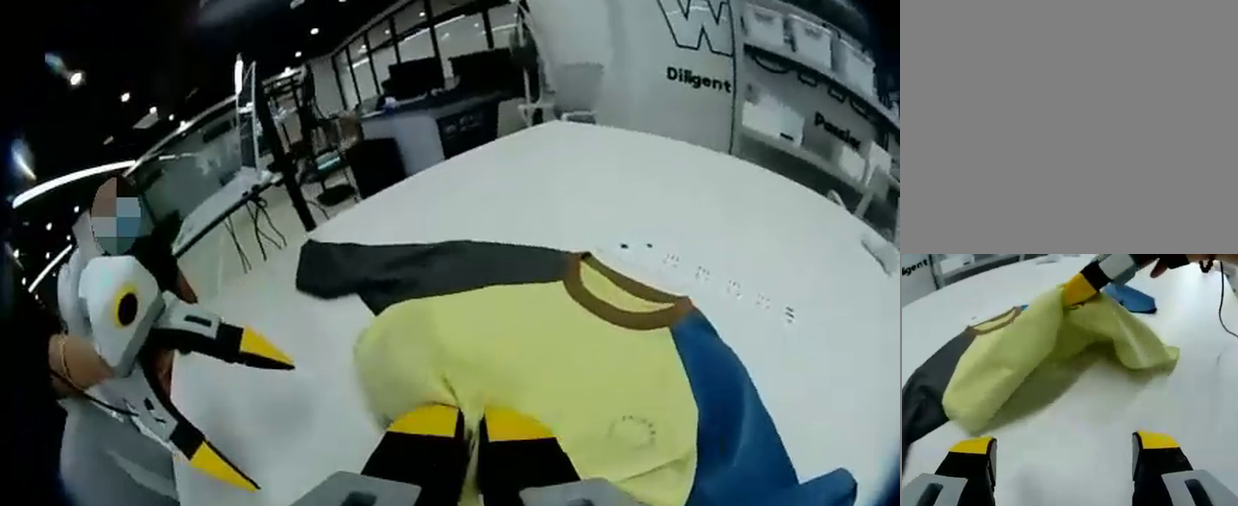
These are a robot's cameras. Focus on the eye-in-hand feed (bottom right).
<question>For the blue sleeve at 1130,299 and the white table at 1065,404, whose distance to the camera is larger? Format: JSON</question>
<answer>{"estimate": "blue sleeve"}</answer>
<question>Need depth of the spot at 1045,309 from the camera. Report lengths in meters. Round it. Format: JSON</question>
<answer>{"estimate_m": 0.18}</answer>
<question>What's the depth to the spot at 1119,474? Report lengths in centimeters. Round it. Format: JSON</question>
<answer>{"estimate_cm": 15}</answer>
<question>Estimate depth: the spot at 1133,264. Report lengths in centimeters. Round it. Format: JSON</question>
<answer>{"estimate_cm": 15}</answer>
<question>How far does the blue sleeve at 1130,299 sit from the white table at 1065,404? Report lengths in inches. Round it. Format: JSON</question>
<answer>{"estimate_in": 13}</answer>
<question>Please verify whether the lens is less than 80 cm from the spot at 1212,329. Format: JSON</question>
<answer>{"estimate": true}</answer>
